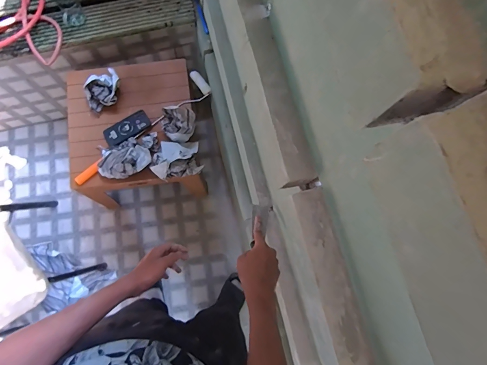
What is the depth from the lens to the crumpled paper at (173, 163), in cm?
105.3
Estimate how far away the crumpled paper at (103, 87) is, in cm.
112.1
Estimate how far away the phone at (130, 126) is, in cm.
113.1
